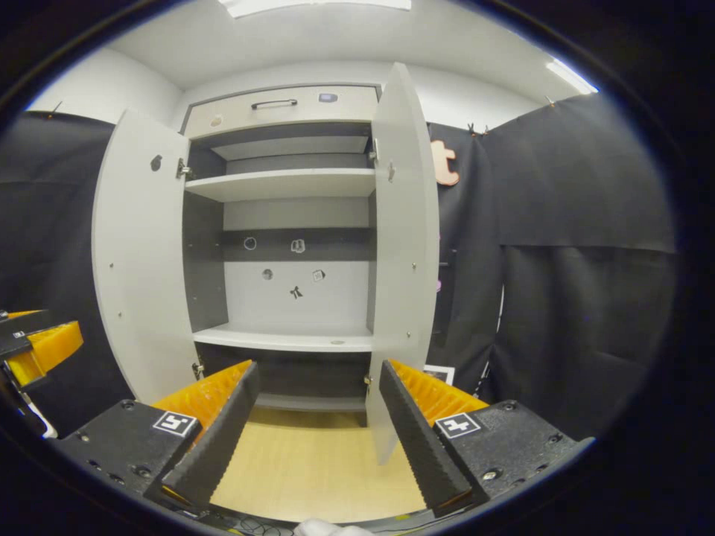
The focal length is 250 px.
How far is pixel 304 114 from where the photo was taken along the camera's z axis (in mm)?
446

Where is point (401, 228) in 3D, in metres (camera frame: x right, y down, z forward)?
(0.061, -0.060, 0.315)

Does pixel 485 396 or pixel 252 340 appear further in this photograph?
pixel 485 396

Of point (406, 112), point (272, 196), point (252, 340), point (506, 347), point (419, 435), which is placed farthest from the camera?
point (506, 347)

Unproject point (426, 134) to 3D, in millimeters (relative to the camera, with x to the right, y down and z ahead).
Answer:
(82, -164, 216)

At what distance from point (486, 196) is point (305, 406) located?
1.289m

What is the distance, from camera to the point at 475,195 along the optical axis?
41.50 inches

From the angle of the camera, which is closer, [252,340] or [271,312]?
[252,340]

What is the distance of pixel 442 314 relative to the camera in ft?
3.658

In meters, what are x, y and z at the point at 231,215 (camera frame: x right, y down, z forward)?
(-0.435, -0.215, 0.734)

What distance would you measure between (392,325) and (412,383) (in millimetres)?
246

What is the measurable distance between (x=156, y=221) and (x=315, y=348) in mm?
500

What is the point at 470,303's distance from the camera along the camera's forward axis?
3.652 ft

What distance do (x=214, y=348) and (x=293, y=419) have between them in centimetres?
38.8

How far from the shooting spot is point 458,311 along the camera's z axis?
1.117m

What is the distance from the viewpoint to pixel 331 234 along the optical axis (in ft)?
2.602

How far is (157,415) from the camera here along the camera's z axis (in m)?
0.050

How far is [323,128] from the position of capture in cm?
50.1

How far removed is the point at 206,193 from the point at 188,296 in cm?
33.5

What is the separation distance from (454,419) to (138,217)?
1.776 feet

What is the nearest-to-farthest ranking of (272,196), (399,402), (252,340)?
(399,402) < (252,340) < (272,196)

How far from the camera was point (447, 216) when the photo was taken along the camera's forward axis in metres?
1.059

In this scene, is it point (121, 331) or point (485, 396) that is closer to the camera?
point (121, 331)
